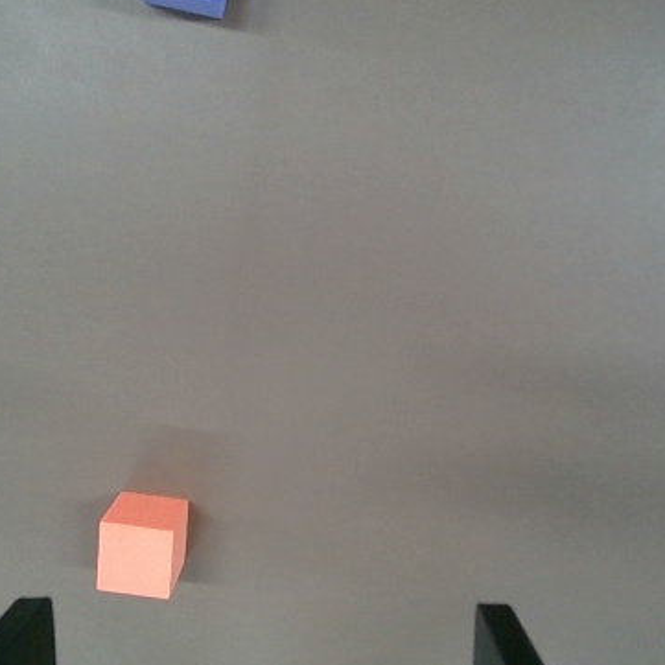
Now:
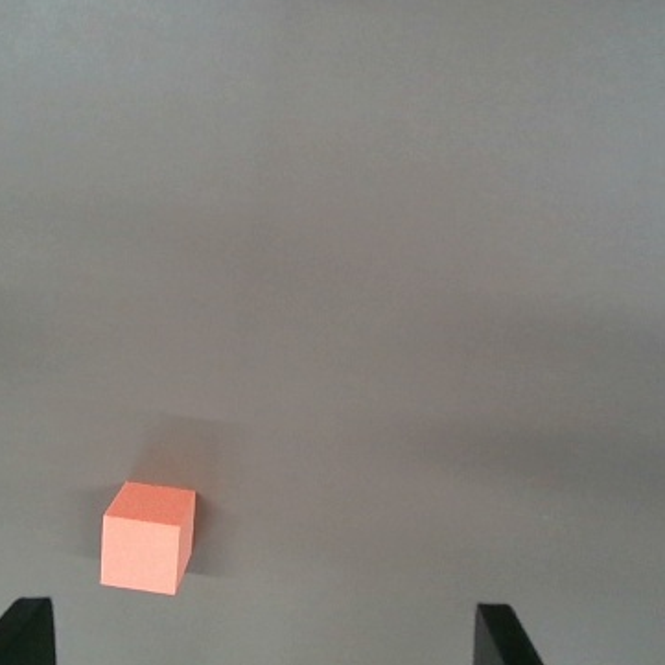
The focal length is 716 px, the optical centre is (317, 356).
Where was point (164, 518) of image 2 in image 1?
[159, 524]
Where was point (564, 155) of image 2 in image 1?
[530, 175]
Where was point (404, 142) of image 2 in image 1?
[381, 165]
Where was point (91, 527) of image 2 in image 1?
[86, 535]
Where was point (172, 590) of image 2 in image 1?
[166, 595]
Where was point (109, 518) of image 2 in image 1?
[106, 524]
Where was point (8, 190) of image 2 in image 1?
[12, 213]
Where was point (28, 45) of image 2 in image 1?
[33, 79]
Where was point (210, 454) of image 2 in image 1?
[203, 463]
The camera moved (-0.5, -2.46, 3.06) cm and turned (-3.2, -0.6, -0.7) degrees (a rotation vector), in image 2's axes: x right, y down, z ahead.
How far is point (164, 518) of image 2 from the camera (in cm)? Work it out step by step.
In image 1: (159, 524)
Lens distortion: small
Without the rotation = (159, 524) rotated by (3.2, 0.6, 0.7) degrees = (167, 480)
Disparity in y = 480 - 518 = -38 px
Pixels from centre = 480 - 356 = 124 px
Depth = (focal length * move down - pixels from centre * move ahead) / disparity = (716 * (-2.46) - 124 * 3.06) / (-38) = (-1761.36 - 379.44) / (-38) = -2140.8 / (-38) = 56.3 cm
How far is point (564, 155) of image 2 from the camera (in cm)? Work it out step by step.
In image 1: (530, 175)
Lens distortion: small
Without the rotation = (530, 175) rotated by (3.2, 0.6, 0.7) degrees = (544, 134)
Disparity in y = 134 - 155 = -21 px
Pixels from centre = 134 - 356 = -222 px
Depth = (focal length * move down - pixels from centre * move ahead) / disparity = (716 * (-2.46) - (-222) * 3.06) / (-21) = (-1761.36 - (-679.32)) / (-21) = -1082.04 / (-21) = 51.5 cm
